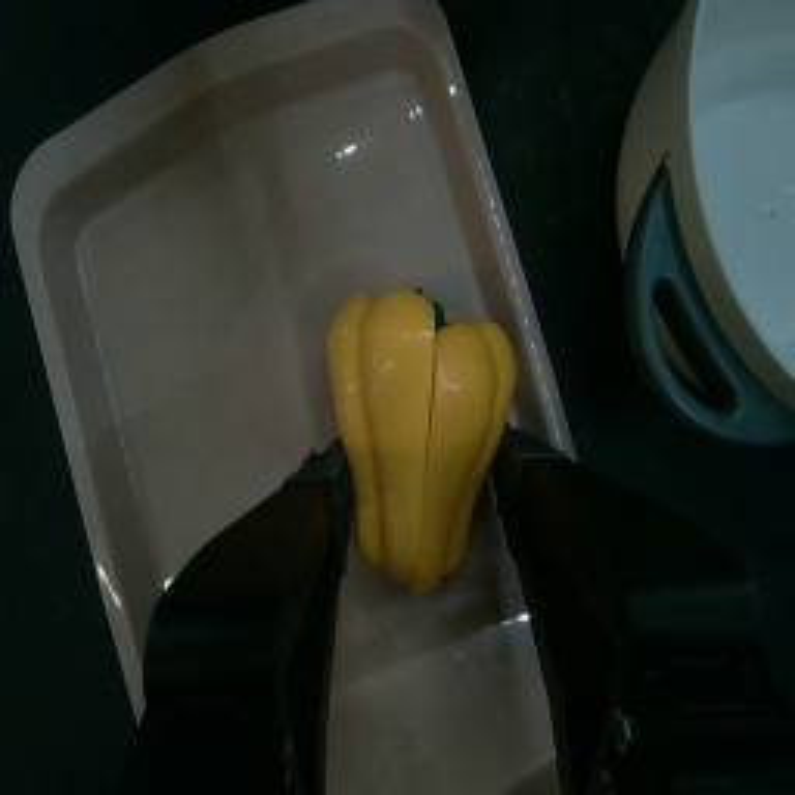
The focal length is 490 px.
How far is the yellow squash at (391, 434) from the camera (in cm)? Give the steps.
Actual span ≈ 3.9 cm
Opposite edges: (337, 417), (488, 465)
Span in the image = sqrt((488 - 337)^2 + (465 - 417)^2) = 158 px
Depth = focal length * actual span / span in the image = 490 * 3.9 / 158 = 12.1 cm
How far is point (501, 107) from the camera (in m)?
0.166
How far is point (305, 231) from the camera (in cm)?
16.1
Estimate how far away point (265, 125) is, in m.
0.163
